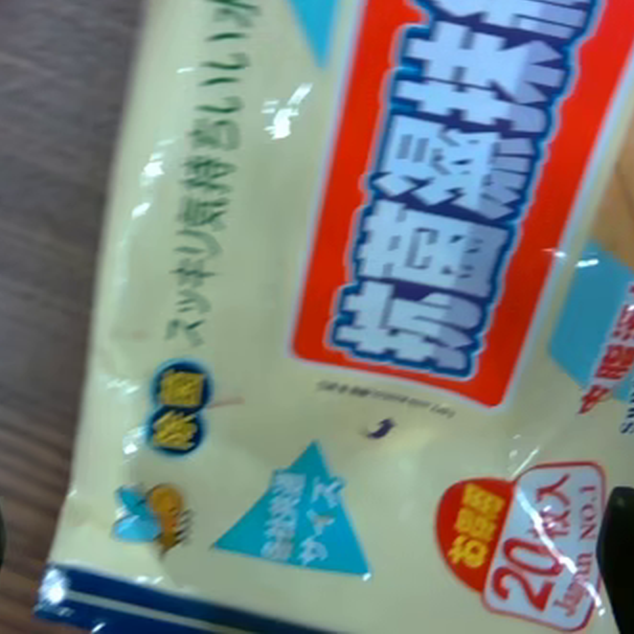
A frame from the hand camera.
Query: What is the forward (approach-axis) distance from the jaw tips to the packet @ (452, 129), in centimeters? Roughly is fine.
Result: Close to 4 centimetres.
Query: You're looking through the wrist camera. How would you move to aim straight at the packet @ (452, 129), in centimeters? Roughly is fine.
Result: Jog 3 centimetres right and 5 centimetres up.
